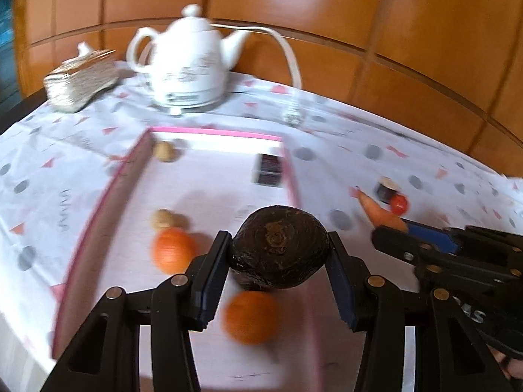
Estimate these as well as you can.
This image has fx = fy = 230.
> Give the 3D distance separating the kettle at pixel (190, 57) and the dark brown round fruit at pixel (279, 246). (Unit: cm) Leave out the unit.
34.0
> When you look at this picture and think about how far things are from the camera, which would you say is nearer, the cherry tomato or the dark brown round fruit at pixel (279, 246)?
dark brown round fruit
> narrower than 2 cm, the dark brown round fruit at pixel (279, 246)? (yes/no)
No
